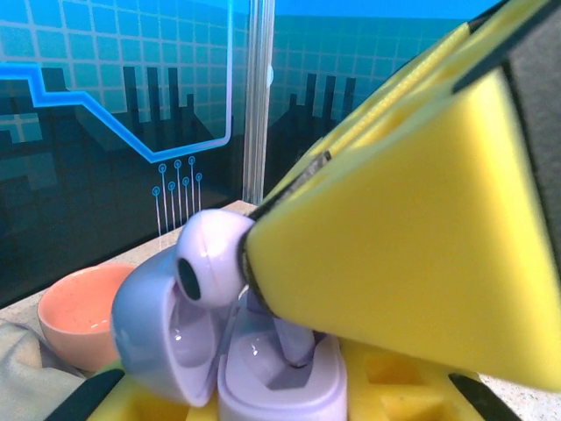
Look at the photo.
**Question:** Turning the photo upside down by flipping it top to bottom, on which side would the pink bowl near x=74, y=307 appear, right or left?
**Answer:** Left

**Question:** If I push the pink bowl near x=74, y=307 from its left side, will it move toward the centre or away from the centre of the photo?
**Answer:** Toward the centre

